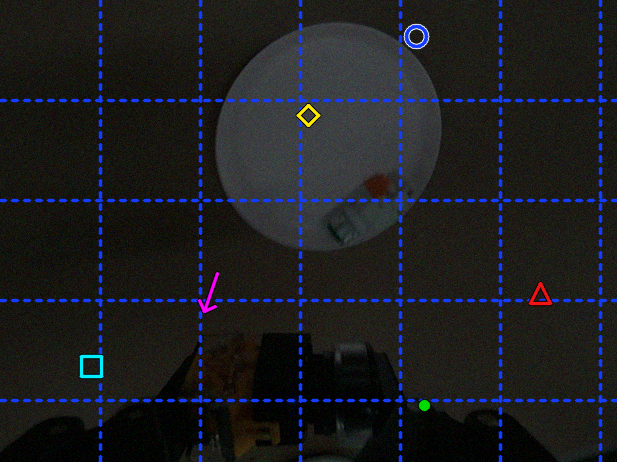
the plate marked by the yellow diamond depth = 29.8 cm
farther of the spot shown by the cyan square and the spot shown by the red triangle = the spot shown by the red triangle
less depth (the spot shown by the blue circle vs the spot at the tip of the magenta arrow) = the spot shown by the blue circle
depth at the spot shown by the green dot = 11.0 cm
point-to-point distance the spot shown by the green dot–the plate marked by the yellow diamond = 24.0 cm
